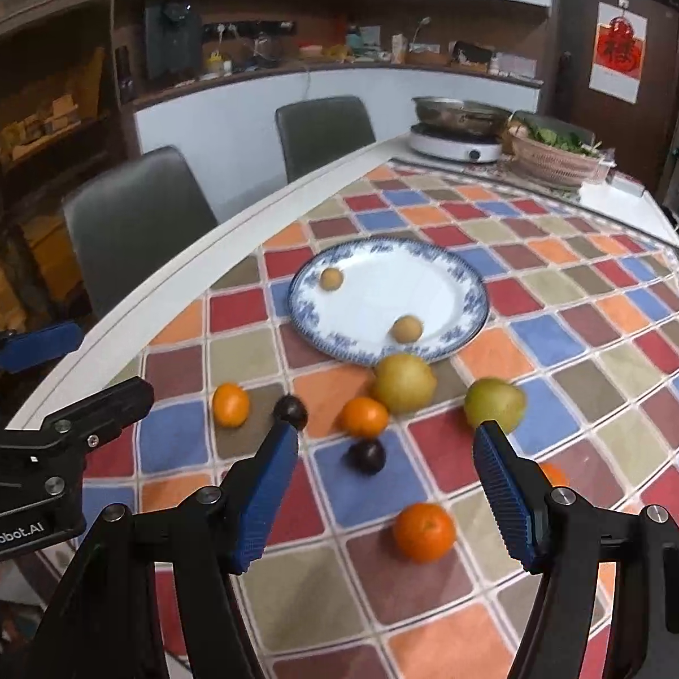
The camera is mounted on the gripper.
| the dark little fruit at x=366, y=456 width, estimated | 2.7 cm |
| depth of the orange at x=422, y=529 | 18.4 cm |
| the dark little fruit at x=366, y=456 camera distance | 23.2 cm |
